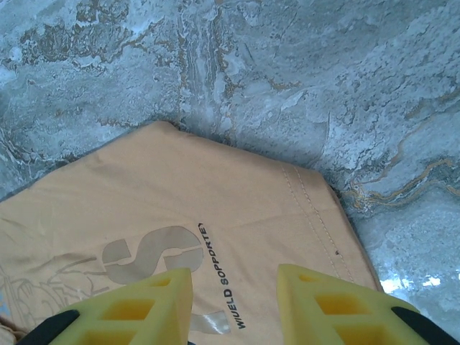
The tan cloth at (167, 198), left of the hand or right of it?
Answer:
Left
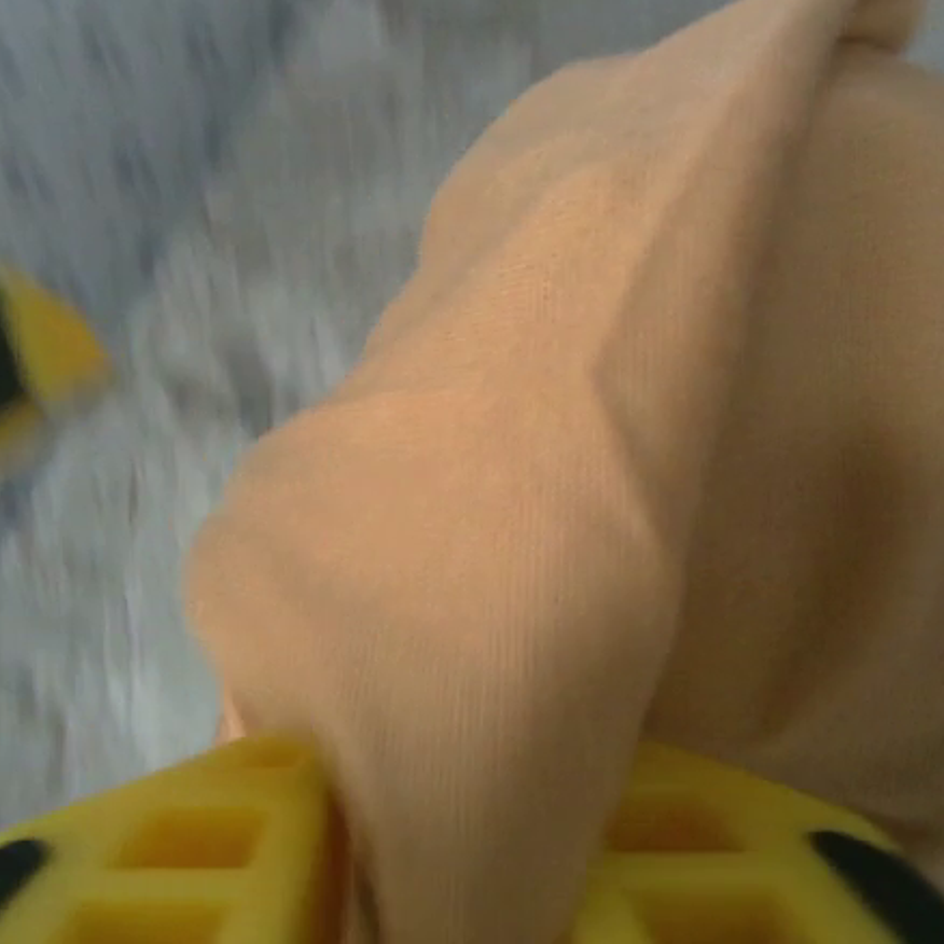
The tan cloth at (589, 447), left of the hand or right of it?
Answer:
Right
